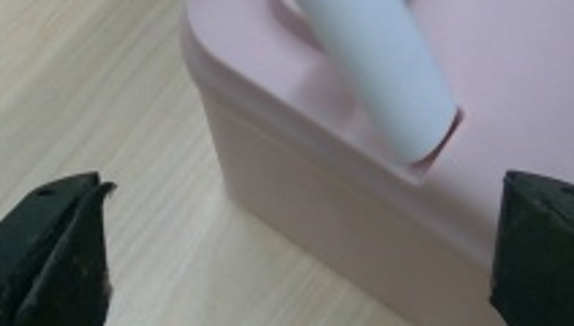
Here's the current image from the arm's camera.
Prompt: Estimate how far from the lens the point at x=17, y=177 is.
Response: Approx. 29.1 cm

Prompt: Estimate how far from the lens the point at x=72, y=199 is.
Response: Approx. 8.6 cm

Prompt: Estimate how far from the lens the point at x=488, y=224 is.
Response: Approx. 14.3 cm

